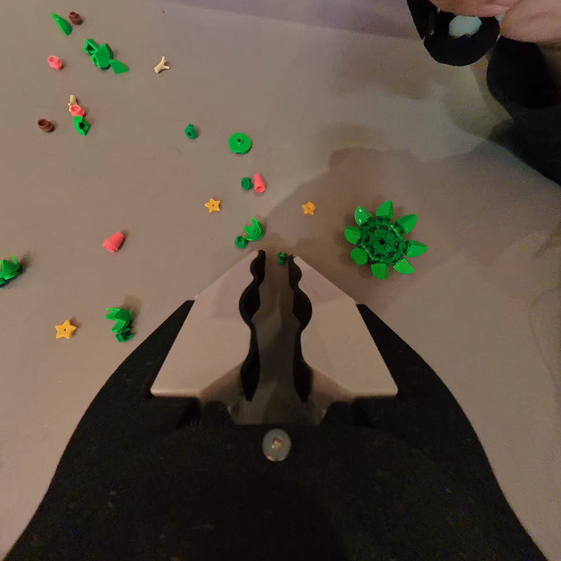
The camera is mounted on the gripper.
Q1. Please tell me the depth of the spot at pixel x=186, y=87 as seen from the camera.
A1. The depth is 182mm.

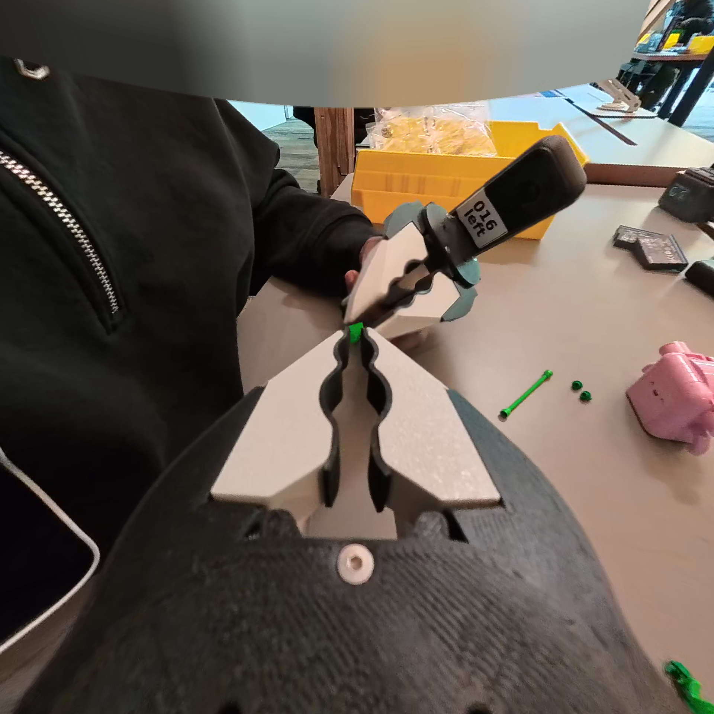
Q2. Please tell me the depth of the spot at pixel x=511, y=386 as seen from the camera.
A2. The depth is 260mm.

